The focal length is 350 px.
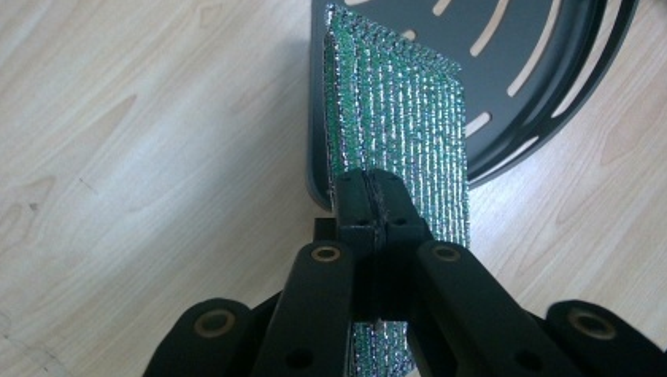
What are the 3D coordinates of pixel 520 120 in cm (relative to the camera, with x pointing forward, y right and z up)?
(25.1, 13.7, 5.0)

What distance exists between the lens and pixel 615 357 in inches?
1.99

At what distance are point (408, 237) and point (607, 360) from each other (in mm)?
41

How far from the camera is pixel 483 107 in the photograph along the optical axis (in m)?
0.25

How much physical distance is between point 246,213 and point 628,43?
0.32 metres

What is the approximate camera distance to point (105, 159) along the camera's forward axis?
0.726ft

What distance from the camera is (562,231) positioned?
0.825 feet

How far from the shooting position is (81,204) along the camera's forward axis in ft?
0.72

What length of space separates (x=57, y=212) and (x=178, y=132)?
89 millimetres

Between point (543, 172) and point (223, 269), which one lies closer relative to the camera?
point (223, 269)

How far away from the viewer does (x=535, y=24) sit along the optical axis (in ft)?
0.85

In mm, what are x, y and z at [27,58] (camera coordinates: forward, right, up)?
(221, -197, 84)

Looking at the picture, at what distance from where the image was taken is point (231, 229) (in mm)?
227

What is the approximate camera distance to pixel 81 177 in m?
0.22

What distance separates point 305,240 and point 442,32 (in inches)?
7.05

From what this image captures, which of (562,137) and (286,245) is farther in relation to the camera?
(562,137)

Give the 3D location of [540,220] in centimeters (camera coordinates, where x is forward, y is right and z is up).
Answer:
(25.0, 15.1, -2.3)

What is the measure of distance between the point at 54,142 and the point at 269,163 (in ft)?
0.45

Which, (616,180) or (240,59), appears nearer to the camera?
(240,59)

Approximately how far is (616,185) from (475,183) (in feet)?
0.38

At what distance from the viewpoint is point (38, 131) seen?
0.22 meters
